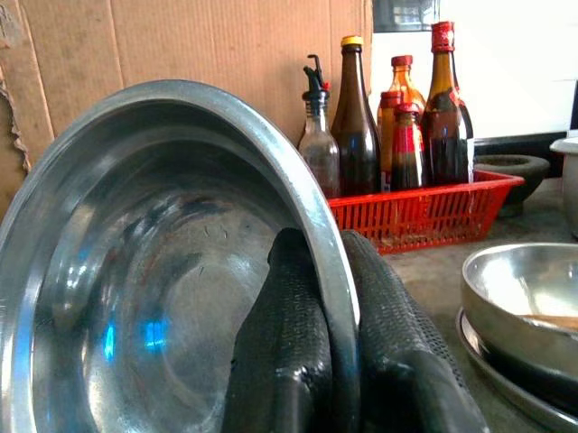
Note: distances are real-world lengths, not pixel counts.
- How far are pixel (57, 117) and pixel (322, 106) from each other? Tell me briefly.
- Roughly 39.0 cm.
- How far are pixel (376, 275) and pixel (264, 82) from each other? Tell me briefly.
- Roughly 54.8 cm.
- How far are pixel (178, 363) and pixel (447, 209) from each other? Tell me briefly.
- Roughly 38.9 cm.
